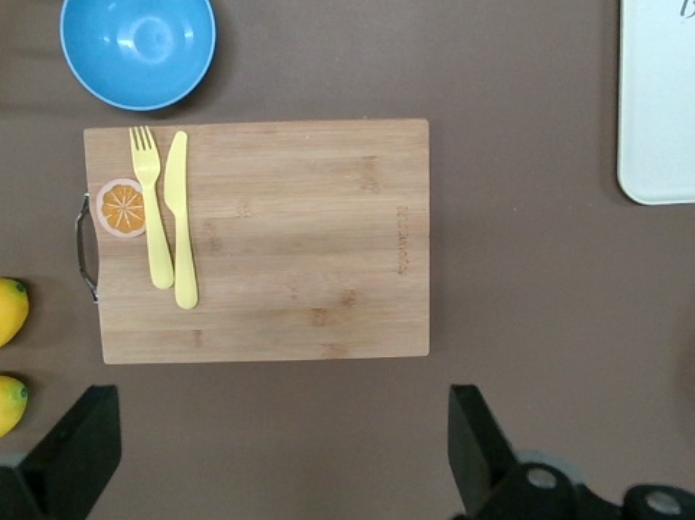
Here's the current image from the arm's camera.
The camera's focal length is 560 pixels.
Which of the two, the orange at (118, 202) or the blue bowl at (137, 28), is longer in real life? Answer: The blue bowl
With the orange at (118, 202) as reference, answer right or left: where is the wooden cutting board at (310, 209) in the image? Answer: Right
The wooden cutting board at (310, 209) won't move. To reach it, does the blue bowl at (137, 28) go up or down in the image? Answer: Down
